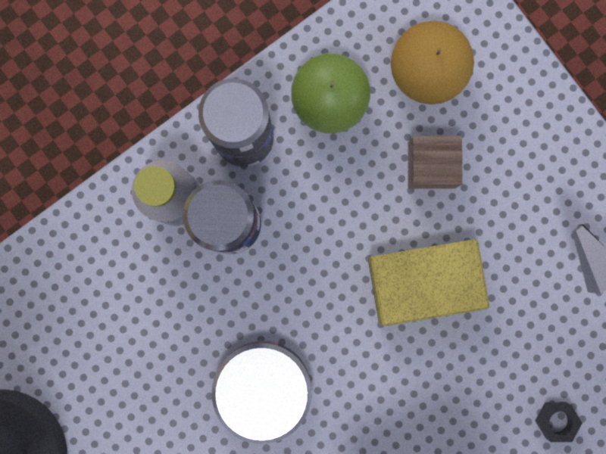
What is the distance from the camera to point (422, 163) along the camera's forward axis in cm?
78.1

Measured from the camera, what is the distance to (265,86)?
0.825 m

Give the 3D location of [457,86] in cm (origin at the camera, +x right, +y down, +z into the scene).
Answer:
(13.0, -11.8, 77.5)

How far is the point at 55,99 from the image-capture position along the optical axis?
5.211 ft

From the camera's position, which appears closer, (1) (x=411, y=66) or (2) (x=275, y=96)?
(1) (x=411, y=66)

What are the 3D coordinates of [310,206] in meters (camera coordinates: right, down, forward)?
(0.007, -0.019, 0.820)

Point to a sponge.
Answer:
(429, 282)

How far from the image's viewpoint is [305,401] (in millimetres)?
777

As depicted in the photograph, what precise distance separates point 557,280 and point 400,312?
5.94 inches

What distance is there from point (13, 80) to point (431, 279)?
3.467 ft

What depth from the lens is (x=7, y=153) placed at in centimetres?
158.4

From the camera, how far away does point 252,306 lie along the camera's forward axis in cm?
81.6

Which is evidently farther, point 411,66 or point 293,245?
point 293,245

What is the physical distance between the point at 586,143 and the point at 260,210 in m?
0.298

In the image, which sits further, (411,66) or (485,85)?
(485,85)

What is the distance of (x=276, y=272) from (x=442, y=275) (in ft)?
0.481

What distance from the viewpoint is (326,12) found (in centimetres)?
82.9

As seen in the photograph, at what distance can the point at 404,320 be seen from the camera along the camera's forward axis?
0.777 metres
